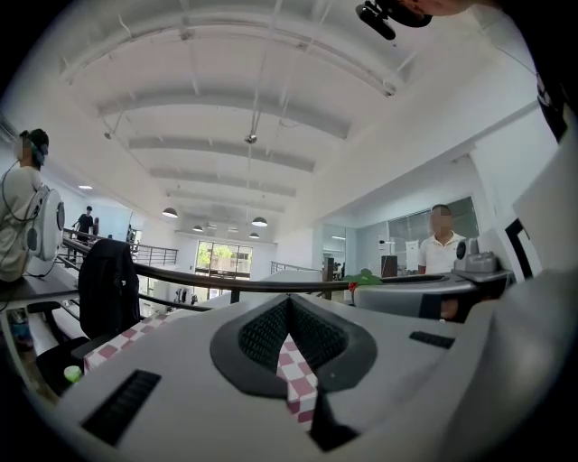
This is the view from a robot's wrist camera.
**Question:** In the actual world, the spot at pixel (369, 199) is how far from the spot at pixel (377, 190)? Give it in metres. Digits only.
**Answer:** 0.361

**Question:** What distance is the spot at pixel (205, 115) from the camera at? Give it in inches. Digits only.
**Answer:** 81.6

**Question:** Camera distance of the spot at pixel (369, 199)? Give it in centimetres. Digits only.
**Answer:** 212.3

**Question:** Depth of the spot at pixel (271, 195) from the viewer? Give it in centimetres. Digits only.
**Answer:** 507.4

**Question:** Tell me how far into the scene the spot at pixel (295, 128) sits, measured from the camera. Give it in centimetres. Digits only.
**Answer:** 244.1

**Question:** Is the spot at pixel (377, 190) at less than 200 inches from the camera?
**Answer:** Yes

